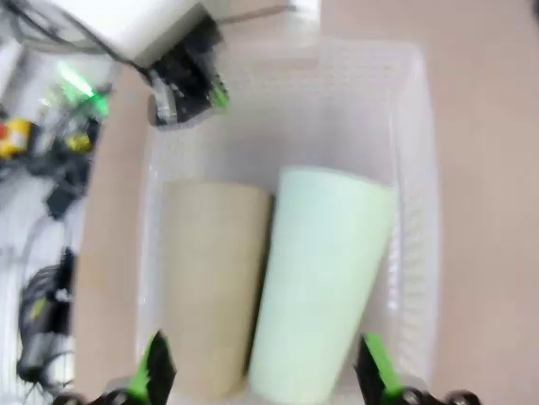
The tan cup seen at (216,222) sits 0.217 m from the camera.
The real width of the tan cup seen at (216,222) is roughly 0.068 m.
